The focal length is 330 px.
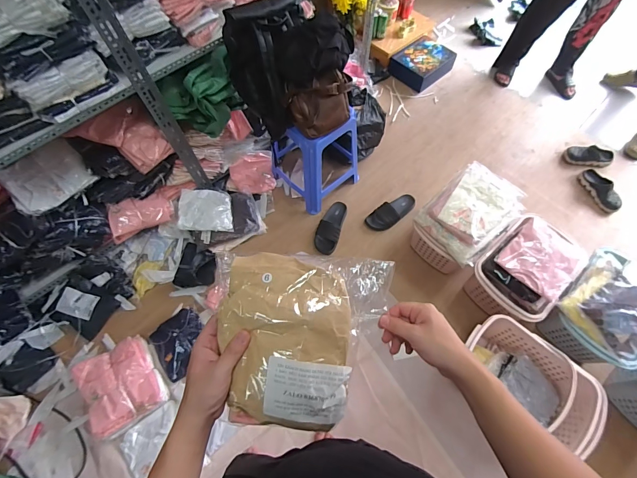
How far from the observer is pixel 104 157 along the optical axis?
1.299 m

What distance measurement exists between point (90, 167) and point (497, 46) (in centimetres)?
248.8

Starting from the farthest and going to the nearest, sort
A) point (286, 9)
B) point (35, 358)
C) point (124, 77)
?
point (35, 358)
point (286, 9)
point (124, 77)

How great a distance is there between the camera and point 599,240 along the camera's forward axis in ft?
5.104

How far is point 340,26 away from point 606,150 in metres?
1.617

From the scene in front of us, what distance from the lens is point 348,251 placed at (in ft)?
5.106

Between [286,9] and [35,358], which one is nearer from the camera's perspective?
[286,9]

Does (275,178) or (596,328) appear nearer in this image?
(596,328)

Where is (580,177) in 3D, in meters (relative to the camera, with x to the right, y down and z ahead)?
(1.384, -0.327, 1.680)

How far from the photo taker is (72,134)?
48.00 inches

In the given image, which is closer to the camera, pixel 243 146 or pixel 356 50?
pixel 243 146

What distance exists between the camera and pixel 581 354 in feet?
4.280

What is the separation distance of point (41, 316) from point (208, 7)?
1.363 meters

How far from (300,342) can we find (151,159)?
116.4 centimetres

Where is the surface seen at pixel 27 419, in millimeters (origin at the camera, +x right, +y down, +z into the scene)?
(-1024, 633, 1228)

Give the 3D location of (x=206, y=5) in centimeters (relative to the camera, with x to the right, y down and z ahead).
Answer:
(-38.6, -80.5, 112.9)

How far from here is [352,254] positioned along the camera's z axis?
5.097 ft

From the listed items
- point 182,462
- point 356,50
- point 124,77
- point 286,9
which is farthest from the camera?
point 356,50

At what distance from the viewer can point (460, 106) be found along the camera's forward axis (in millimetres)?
1965

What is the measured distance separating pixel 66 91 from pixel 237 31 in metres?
0.554

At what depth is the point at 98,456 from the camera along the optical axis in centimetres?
118.9

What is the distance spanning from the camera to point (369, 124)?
1654mm

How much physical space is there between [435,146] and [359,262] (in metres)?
1.620
